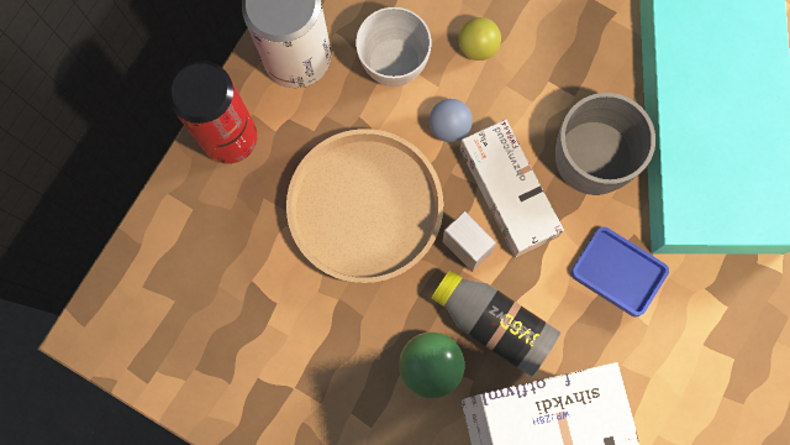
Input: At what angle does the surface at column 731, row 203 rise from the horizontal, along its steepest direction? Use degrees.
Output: 0
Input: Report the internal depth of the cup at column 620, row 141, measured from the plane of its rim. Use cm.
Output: 6.1
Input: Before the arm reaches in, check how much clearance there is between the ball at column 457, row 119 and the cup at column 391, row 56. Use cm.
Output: 3.1
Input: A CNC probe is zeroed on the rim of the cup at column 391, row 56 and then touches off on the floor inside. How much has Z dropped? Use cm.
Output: 4.9
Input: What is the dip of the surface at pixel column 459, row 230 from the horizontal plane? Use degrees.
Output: 0
